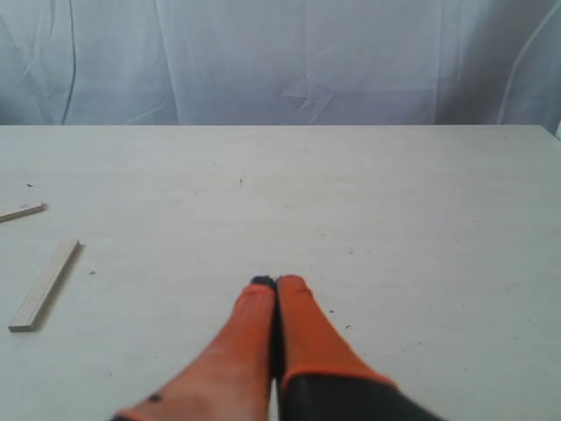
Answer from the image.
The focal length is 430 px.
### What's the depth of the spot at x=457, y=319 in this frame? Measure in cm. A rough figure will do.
About 35 centimeters from the camera.

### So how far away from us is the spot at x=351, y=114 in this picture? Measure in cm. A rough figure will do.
79 centimeters.

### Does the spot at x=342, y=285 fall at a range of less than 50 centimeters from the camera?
yes

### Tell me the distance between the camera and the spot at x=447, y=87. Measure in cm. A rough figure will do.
74 centimeters from the camera.

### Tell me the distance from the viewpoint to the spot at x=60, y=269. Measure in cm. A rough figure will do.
It's roughly 40 centimeters from the lens.

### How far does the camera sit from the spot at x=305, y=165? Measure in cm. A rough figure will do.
It's about 58 centimeters away.

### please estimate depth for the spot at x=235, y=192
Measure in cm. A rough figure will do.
Maybe 52 centimeters.

